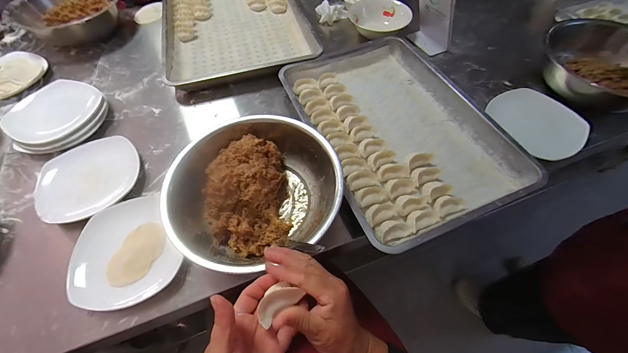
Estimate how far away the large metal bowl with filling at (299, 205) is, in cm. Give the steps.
Edge pixels: (160, 194), (343, 194)
Actual size ≈ 31.5 cm
Size in the image = 343 - 160 = 183 px
Focal length ≈ 270 px
Depth = focal length × actual size / size in the image = 270 × 31.5 / 183 = 46.5 cm
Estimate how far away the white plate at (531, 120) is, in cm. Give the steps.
Edge pixels: (496, 95), (579, 151)
Actual size ≈ 20.9 cm
Size in the image = √((579 - 496)² + (151 - 95)²) = 100 px
Depth = focal length × actual size / size in the image = 270 × 20.9 / 100 = 56.4 cm
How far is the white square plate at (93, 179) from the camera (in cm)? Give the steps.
Edge pixels: (34, 207), (139, 155)
Actual size ≈ 22.7 cm
Size in the image = √((139 - 34)² + (207 - 155)²) = 117 px
Depth = focal length × actual size / size in the image = 270 × 22.7 / 117 = 52.4 cm
